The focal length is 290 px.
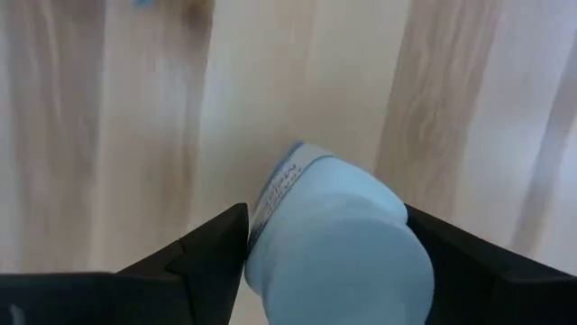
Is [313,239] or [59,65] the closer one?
[313,239]

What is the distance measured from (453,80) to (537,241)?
108mm

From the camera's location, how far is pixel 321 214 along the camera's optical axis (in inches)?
2.74

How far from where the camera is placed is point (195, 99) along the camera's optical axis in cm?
13.4

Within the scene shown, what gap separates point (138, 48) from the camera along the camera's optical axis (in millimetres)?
128

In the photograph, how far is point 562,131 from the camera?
158 millimetres

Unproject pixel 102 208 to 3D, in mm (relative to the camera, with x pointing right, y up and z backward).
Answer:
(-89, -21, -137)

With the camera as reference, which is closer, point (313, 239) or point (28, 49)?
point (313, 239)

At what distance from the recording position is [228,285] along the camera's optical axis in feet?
0.270

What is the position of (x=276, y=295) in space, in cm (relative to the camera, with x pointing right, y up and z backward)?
(-0.3, -3.0, -6.7)

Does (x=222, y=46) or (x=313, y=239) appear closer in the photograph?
(x=313, y=239)

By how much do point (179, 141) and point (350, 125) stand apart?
3.23 inches

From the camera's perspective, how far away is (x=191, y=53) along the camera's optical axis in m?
0.131

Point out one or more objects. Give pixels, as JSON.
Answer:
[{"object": "blue-and-white label", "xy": [283, 187]}]

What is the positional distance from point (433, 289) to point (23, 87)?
172 millimetres

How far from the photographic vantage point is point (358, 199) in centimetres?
7.5

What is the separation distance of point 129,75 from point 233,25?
0.168 feet

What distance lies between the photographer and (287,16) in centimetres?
13.3
